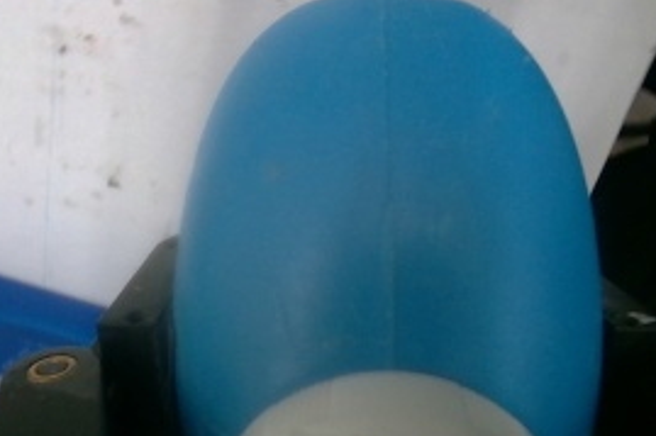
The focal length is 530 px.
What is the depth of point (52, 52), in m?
0.29
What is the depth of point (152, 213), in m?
0.31
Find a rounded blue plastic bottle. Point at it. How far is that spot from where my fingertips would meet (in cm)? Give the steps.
Where the fingertips would meet: pixel (350, 286), depth ≈ 11.4 cm
Rounded blue plastic bottle: pixel (388, 242), depth ≈ 6.8 cm
Ahead = object depth − fingertip depth = 6.8 − 11.4 = -4.6 cm
Right of the fingertips ≈ 0.1 cm
Down from the fingertips ≈ -0.9 cm
Straight-line distance = √(ahead² + right² + down²) = √((-4.6)² + 0.1² + (-0.9)²) = 4.7 cm
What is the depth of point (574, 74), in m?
0.26
